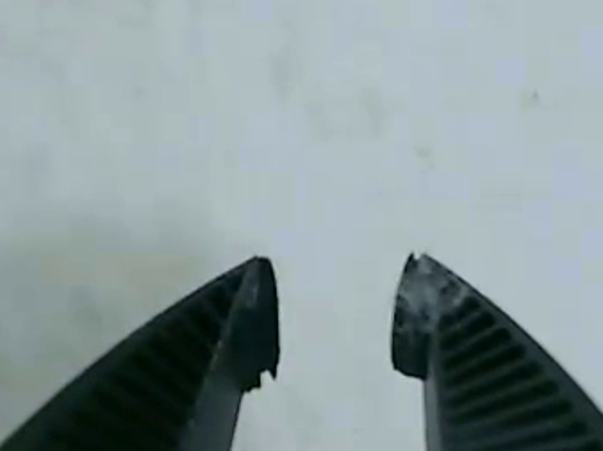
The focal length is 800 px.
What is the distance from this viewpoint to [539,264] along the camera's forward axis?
7.69 inches

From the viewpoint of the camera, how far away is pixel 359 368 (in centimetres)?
18.0

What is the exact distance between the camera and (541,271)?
7.68 inches

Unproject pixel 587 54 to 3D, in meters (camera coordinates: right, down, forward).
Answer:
(0.075, -0.045, 0.207)

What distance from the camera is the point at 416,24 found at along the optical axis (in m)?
0.196

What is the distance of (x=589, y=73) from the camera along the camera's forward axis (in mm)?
206

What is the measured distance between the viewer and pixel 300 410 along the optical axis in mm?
175

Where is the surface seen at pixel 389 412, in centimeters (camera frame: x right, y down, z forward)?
(2.0, 4.2, 17.9)

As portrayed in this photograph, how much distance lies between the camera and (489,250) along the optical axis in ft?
0.633

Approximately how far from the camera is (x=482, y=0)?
0.659ft

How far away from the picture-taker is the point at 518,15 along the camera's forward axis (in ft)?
0.666
